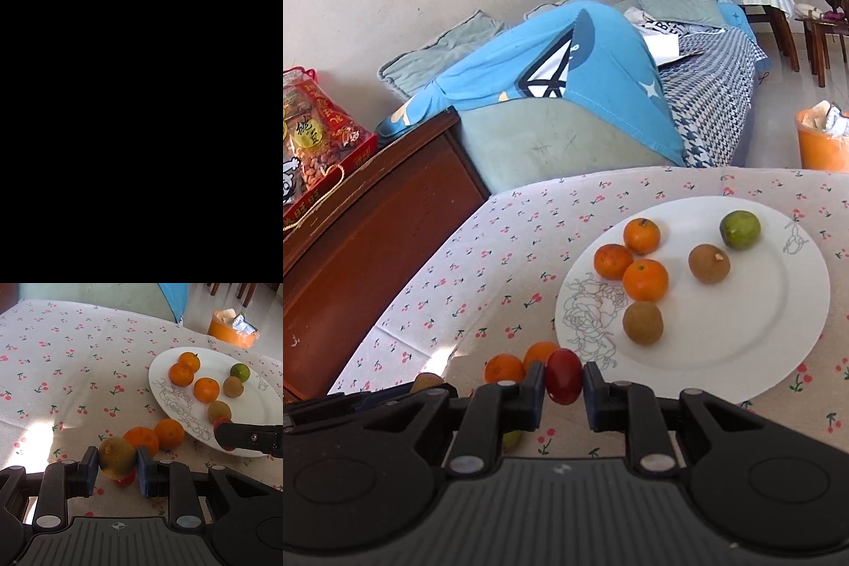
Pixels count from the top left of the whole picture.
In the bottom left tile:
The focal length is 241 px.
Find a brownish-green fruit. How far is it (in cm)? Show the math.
Position in the image: (117, 458)
Endpoints: (115, 437), (119, 479)
Apparent span = √((119 − 115)² + (479 − 437)²) = 42 px
True span ≈ 2.5 cm
Depth = focal length × true span ÷ apparent span = 241 × 2.5 ÷ 42 = 14.3 cm
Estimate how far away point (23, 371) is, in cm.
27.1
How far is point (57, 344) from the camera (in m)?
0.33
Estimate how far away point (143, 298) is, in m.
0.40
